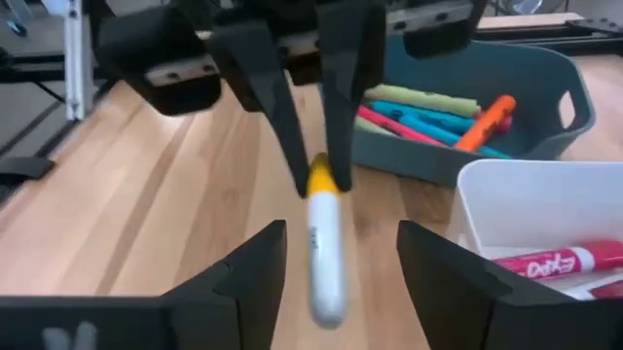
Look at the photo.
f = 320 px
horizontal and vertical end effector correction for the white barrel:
left: 0.7 centimetres, then down: 0.3 centimetres
